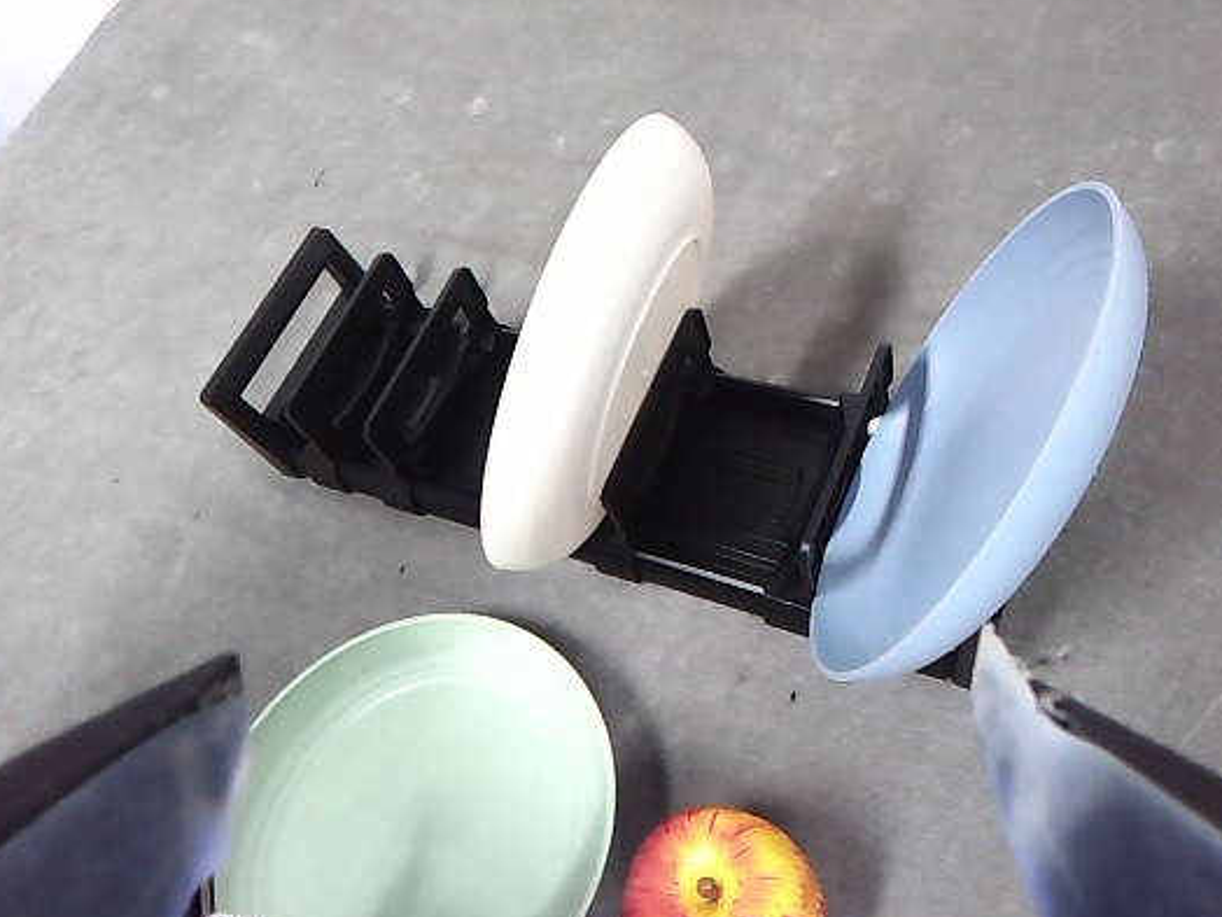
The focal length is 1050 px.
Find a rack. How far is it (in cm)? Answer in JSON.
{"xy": [721, 474], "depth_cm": 51.4}
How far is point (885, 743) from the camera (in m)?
0.437
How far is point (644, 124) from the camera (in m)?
0.375
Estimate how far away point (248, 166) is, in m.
0.754
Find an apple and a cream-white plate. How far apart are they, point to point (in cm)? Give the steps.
Apple: pixel (721, 908), depth: about 36.6 cm
Cream-white plate: pixel (593, 346), depth: about 34.8 cm
Gap across the image: about 19.8 cm
Depth gap = 36.6 - 34.8 = 1.8 cm
Distance = sqrt(gap across the image^2 + depth gap^2) = sqrt(19.8^2 + 1.8^2) = 19.9 cm
